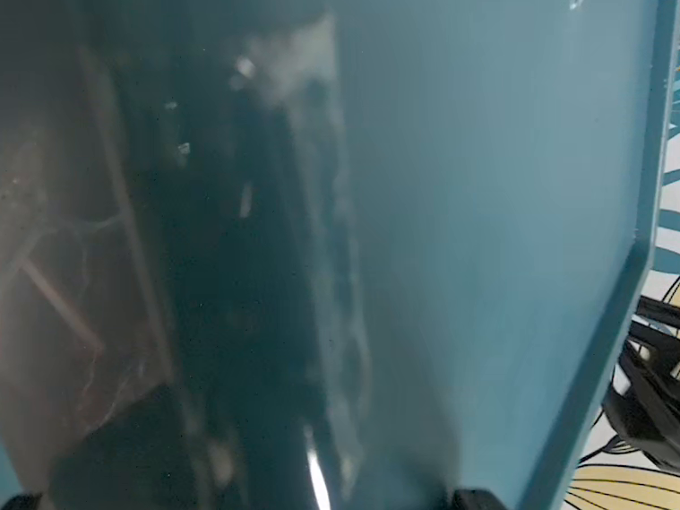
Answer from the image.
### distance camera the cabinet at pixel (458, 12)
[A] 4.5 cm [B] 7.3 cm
[B]

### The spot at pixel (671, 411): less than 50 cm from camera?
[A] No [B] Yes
[B]

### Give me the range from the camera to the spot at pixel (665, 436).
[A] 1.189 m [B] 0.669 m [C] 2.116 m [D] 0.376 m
[D]

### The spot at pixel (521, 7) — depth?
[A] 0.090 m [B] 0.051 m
[A]

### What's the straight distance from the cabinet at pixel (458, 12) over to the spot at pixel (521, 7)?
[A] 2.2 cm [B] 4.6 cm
[A]

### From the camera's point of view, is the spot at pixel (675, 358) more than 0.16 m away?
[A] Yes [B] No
[A]

